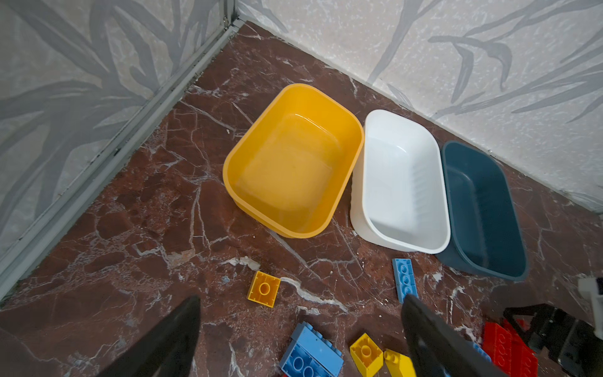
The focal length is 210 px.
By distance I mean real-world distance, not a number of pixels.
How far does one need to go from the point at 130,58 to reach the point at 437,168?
56.0 centimetres

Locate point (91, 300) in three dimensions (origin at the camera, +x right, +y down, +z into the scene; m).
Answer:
(-0.242, 0.122, 0.244)

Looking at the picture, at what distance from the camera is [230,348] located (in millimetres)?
264

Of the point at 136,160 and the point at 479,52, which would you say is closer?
the point at 136,160

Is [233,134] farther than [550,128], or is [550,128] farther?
[550,128]

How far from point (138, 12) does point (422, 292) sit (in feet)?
2.04

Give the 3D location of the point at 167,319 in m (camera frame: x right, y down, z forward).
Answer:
(-0.048, 0.045, 0.077)

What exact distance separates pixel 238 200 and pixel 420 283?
1.112ft

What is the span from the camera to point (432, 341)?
72mm

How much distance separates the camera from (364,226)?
1.071ft

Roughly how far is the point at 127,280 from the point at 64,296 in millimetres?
59

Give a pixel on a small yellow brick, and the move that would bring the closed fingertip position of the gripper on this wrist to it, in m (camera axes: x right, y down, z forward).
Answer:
[264, 289], offset (-0.045, 0.071, 0.176)

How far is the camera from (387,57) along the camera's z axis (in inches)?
20.10

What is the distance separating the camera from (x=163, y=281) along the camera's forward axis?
27.0 centimetres

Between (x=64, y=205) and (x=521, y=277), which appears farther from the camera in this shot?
(x=521, y=277)

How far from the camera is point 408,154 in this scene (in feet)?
1.53

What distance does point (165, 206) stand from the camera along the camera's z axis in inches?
11.92

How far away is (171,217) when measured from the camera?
0.30m
